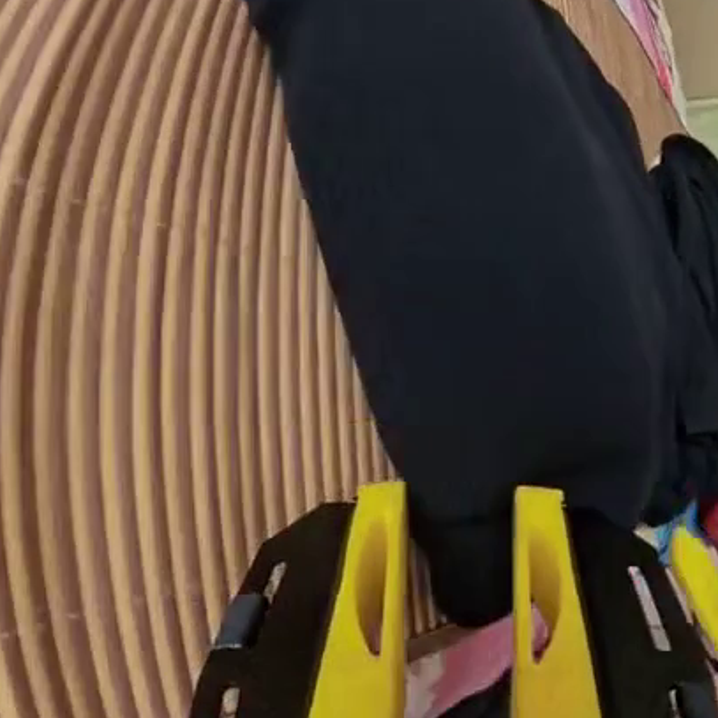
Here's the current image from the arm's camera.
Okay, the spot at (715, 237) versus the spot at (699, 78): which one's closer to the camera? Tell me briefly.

The spot at (715, 237), by the look of it.

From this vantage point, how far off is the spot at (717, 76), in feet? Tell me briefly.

Roughly 4.3 feet.

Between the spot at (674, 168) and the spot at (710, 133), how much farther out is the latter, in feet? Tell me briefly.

3.2 feet.

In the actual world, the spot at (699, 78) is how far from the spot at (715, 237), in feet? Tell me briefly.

Somewhere around 4.9 feet.

